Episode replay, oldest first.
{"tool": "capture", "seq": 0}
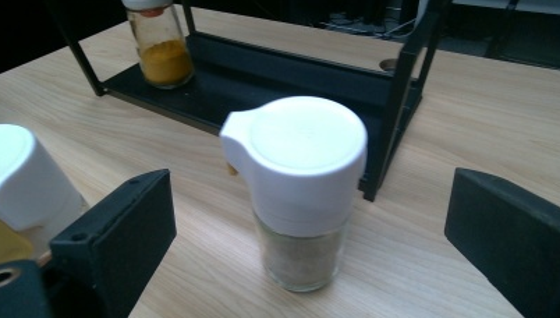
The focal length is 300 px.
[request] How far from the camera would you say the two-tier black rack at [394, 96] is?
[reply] 0.199 m
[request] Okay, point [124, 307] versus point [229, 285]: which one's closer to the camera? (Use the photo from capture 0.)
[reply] point [124, 307]
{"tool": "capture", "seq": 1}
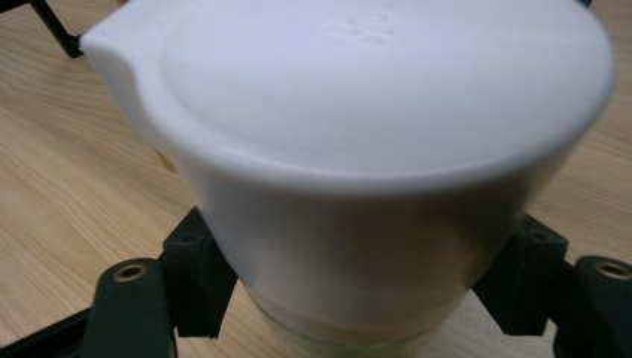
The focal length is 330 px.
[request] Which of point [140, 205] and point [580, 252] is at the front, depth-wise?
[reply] point [580, 252]
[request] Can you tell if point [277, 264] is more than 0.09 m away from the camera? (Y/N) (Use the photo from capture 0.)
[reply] Y
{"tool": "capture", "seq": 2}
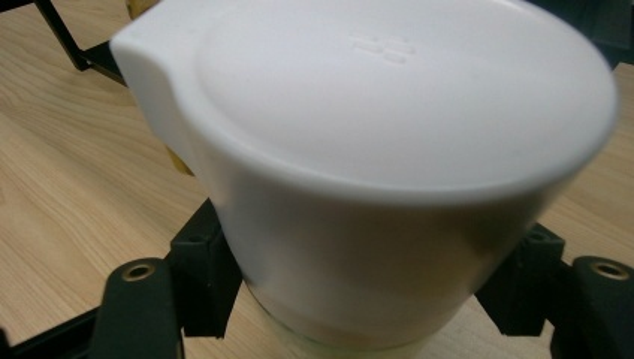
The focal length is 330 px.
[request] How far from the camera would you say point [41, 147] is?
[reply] 0.257 m
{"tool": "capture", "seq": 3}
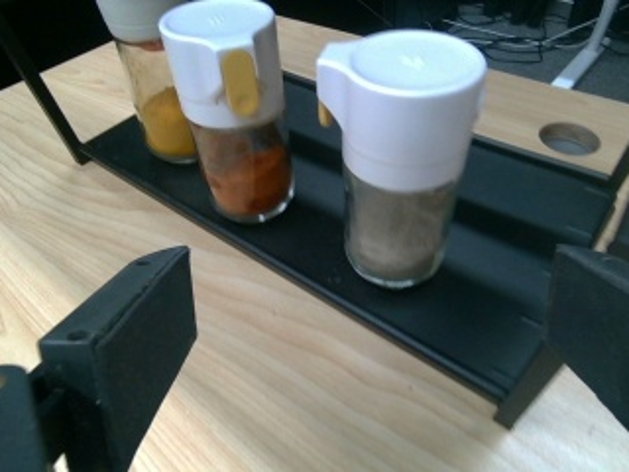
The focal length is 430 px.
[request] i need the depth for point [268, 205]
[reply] 0.285 m
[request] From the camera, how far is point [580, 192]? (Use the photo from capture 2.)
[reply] 0.237 m
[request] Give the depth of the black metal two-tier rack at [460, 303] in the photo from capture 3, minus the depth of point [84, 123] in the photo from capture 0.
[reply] -0.132 m
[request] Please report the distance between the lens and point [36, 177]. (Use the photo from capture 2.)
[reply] 0.237 m
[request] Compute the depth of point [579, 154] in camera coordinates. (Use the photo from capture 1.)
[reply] 0.195 m
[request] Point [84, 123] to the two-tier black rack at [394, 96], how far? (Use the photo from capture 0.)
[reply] 0.367 m
